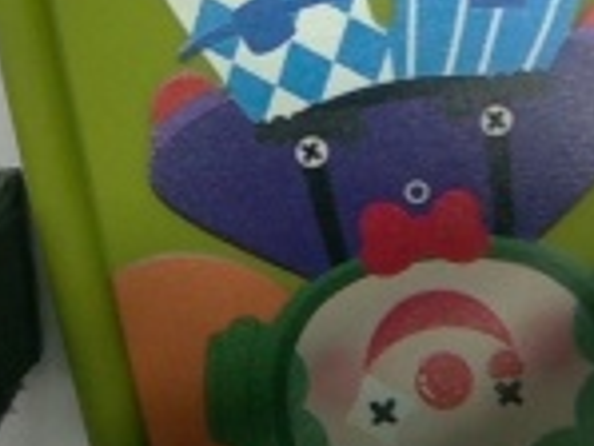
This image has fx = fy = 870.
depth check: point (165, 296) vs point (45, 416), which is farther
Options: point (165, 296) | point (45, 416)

point (45, 416)

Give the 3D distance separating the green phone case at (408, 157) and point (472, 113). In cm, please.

0.7 centimetres.

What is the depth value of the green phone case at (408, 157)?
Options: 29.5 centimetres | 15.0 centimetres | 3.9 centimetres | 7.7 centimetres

7.7 centimetres

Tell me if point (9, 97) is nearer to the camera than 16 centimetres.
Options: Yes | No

Yes

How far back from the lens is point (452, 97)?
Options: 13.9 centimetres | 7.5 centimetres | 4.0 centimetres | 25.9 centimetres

7.5 centimetres

